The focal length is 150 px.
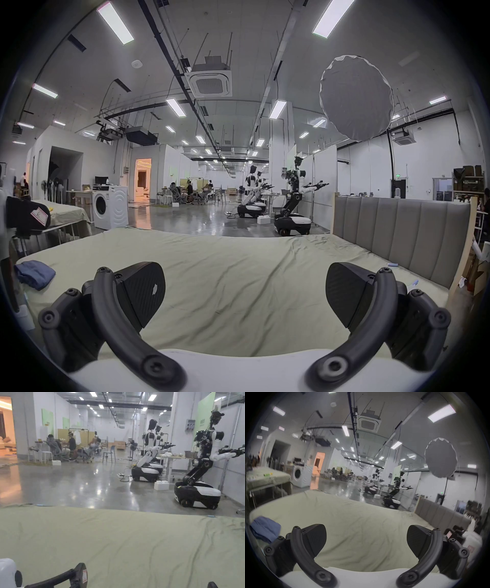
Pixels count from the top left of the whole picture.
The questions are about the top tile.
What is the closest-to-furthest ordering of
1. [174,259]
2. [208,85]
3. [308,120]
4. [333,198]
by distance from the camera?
[174,259] < [333,198] < [208,85] < [308,120]

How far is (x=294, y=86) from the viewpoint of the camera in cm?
473.7

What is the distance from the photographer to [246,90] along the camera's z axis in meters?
5.370

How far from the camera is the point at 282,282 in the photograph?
50.2 centimetres

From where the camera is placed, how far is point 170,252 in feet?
2.323

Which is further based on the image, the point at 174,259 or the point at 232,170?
the point at 232,170

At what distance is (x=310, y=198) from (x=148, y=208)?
5.714m

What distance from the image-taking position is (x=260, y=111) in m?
5.632

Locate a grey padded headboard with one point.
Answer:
[397,228]

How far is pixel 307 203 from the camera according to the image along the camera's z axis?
3761mm

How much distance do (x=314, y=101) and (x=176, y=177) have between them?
27.448 ft

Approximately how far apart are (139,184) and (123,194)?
5.632m

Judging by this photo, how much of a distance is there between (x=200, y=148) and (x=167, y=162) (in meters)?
2.349

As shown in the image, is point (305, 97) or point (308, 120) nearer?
point (305, 97)

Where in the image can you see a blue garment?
(34,273)

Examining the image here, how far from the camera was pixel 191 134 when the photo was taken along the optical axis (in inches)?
307.66

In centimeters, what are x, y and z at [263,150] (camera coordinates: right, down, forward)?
(110.0, -277.8, 839.5)

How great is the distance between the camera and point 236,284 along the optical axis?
1.601 ft

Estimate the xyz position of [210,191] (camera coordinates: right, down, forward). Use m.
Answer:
(-1.821, -0.233, 7.522)
